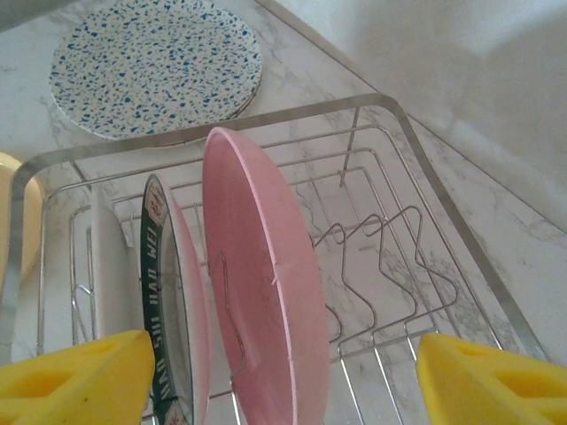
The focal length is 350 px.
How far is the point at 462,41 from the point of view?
33.1 centimetres

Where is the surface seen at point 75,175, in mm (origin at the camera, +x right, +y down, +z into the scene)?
(-225, -43, 375)

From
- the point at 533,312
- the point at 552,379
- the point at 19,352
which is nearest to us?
the point at 552,379

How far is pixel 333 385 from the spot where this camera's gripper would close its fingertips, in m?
0.235

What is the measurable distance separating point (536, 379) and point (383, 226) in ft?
0.983

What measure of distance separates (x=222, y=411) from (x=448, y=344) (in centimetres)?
25.6

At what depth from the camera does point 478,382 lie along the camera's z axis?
0.065 meters

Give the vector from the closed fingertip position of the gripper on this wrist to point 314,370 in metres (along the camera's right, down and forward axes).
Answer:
(0.011, 0.022, 0.037)

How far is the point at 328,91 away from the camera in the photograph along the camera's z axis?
44.8cm

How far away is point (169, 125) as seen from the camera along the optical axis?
391 mm

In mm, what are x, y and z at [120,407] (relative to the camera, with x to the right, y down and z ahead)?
(-36, 43, 77)

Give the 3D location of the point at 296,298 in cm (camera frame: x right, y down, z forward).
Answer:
(0.5, 3.1, 12.8)

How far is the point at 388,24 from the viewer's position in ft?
1.250

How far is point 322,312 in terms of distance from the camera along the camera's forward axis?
0.437 feet

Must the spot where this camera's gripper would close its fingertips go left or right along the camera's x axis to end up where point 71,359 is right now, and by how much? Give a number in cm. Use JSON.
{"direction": "left", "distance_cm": 4.6}

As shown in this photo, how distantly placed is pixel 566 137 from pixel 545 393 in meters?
0.338

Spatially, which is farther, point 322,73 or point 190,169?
point 322,73

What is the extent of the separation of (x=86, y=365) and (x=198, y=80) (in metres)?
0.409

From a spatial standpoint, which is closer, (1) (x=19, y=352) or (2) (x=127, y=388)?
(2) (x=127, y=388)

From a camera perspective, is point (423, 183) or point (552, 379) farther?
point (423, 183)

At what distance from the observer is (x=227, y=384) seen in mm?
293

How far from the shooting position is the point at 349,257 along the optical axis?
0.350 meters

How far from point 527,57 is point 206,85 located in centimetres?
32.8

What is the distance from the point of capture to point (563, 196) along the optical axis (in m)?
0.349

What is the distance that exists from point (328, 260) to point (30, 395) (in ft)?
0.964

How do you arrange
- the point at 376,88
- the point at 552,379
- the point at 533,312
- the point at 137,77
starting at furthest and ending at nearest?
1. the point at 376,88
2. the point at 137,77
3. the point at 533,312
4. the point at 552,379

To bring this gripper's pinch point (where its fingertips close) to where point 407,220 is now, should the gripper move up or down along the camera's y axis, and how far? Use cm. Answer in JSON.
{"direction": "up", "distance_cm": 3.0}
